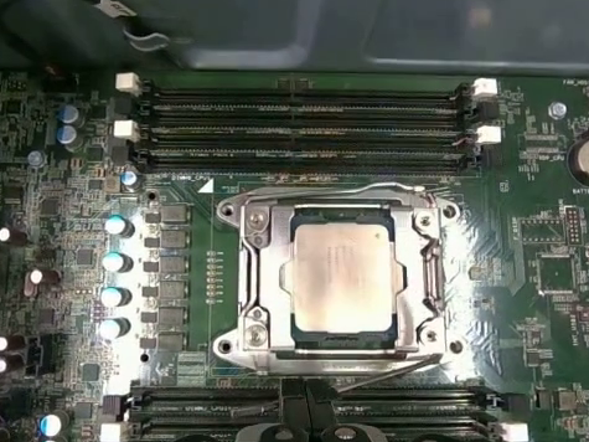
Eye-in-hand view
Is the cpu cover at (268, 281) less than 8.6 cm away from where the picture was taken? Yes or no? no
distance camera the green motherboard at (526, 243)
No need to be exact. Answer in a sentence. Along the camera's viewing axis, the green motherboard at (526, 243) is 21 cm out.
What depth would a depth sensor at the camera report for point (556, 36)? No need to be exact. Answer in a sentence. Point (556, 36) sits 20 cm from the camera.
